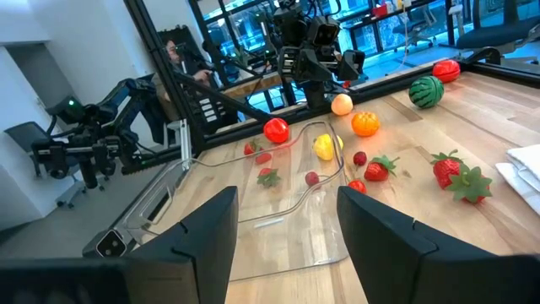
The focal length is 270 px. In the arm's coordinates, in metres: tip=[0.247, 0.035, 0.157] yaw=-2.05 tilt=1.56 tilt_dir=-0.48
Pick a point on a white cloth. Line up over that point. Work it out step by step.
White cloth: at (520, 171)
Where the gripper would land: below the picture
Offset right in the picture ≈ 0.224 m
Offset up in the picture ≈ 0.168 m
Picture right, in the arm's axes = (cos(yaw), sin(yaw)) = (cos(-2.05), sin(-2.05)) = (-0.461, -0.887)
Picture up, in the arm's axes = (-sin(yaw), cos(yaw)) = (0.887, -0.461)
Move = offset right * picture right + offset up * picture up = 0.224 * (-0.461, -0.887) + 0.168 * (0.887, -0.461) = (0.046, -0.276) m
New position = tip + move = (0.247, 0.035) + (0.046, -0.276) = (0.293, -0.241) m
Length of the move = sqrt(0.046^2 + (-0.276)^2) = 0.280 m
Lined up before moving (within 0.02 m)? 0.280 >= 0.02, so no
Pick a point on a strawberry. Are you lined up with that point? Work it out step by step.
Strawberry: at (381, 165)
Where the gripper would land: below the picture
Offset right in the picture ≈ 0.109 m
Offset up in the picture ≈ 0.259 m
Picture right, in the arm's axes = (cos(yaw), sin(yaw)) = (cos(-2.05), sin(-2.05)) = (-0.461, -0.887)
Picture up, in the arm's axes = (-sin(yaw), cos(yaw)) = (0.887, -0.461)
Move = offset right * picture right + offset up * picture up = 0.109 * (-0.461, -0.887) + 0.259 * (0.887, -0.461) = (0.179, -0.216) m
New position = tip + move = (0.247, 0.035) + (0.179, -0.216) = (0.426, -0.181) m
Length of the move = sqrt(0.179^2 + (-0.216)^2) = 0.281 m
Lined up (within 0.02 m)? 0.281 >= 0.02, so no
